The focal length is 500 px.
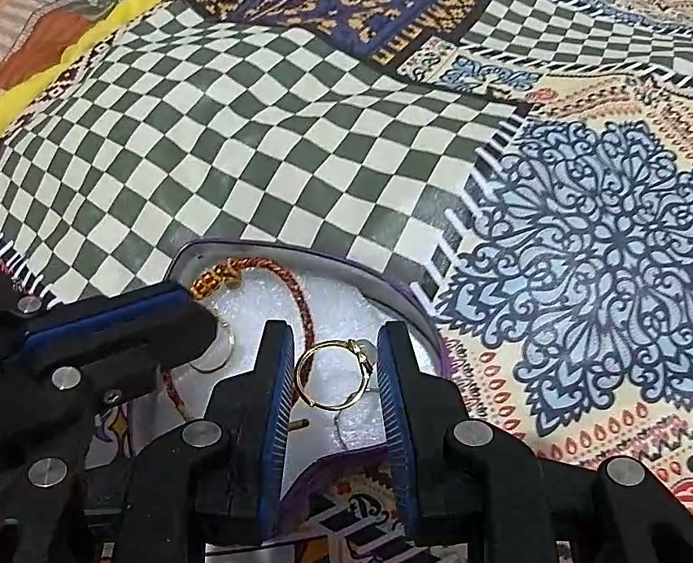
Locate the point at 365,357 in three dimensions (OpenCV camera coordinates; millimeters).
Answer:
(6, 23, 152)

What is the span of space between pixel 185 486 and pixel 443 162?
156 mm

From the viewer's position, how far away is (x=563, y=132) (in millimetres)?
190

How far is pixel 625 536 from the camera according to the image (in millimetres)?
56

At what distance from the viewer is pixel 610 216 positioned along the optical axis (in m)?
0.170

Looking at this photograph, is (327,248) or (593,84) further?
(593,84)

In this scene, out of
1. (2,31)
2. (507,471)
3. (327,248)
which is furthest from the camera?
(2,31)

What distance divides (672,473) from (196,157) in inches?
8.61

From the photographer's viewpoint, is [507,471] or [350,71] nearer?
[507,471]

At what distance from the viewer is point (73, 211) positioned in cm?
20.6

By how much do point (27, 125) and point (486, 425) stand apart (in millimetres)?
294

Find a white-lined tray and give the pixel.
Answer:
[255, 325]

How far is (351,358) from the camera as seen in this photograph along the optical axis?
153 mm

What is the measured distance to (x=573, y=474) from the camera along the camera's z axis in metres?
0.072

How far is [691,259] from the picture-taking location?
156 millimetres

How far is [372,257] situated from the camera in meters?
0.184

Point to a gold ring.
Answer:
[331, 376]

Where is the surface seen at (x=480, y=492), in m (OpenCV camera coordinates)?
(0.021, 0.033, 0.072)

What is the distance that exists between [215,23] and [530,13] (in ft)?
0.696
